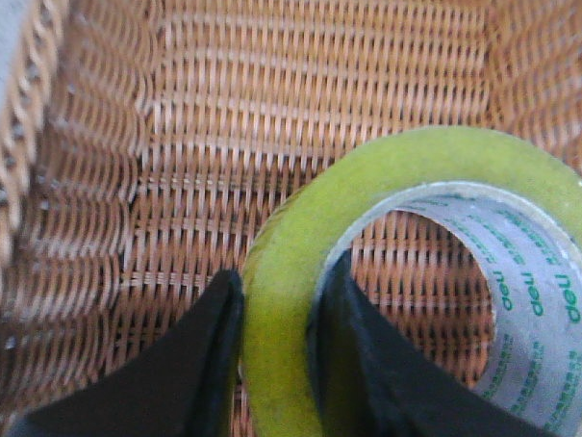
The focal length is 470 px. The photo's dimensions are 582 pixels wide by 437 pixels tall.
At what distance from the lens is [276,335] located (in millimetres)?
114

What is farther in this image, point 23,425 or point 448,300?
point 448,300

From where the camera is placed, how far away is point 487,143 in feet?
0.40

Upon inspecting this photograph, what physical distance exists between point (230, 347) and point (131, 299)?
0.12 meters

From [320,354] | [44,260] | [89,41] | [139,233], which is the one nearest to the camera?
[320,354]

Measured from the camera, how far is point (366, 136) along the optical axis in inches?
9.13

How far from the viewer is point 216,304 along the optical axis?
10.1 centimetres

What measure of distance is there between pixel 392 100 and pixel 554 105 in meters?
0.07

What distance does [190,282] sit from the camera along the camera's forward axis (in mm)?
202

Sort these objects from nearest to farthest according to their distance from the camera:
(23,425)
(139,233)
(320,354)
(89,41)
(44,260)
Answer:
(23,425) → (320,354) → (44,260) → (89,41) → (139,233)

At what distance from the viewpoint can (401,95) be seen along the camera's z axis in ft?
0.78

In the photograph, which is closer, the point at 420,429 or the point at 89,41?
the point at 420,429

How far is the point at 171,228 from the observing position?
207mm

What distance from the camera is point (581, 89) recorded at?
0.20 m

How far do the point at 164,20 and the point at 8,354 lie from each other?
0.536ft

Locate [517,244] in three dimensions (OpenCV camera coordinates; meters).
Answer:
(0.068, 0.008, 0.144)

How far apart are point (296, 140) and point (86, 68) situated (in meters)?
0.10

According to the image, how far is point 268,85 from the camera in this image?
231 mm

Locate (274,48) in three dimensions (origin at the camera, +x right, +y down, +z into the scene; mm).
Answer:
(-8, -86, 235)

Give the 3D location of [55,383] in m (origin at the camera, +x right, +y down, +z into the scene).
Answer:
(-0.082, 0.057, 0.167)

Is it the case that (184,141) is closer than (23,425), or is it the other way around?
(23,425)

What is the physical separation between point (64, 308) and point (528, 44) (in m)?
0.23

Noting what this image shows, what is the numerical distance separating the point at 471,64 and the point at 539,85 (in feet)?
0.12
